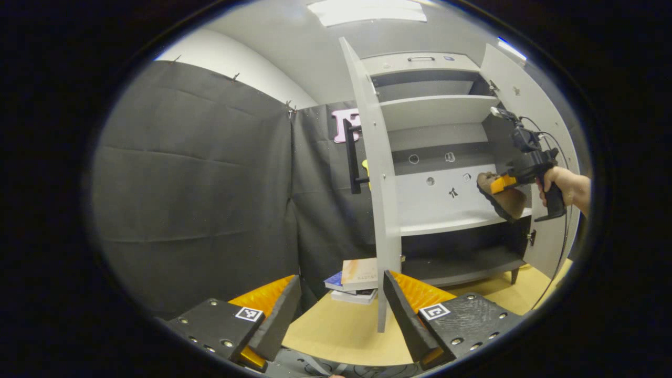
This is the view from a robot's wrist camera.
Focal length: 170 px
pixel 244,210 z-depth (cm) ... 81
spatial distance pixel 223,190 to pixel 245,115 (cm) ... 60
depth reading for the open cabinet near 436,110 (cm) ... 50
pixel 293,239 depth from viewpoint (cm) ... 108
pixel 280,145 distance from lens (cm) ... 117
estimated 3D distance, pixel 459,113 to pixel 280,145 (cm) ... 116
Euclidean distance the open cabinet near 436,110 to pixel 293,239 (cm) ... 116
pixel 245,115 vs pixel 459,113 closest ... pixel 459,113
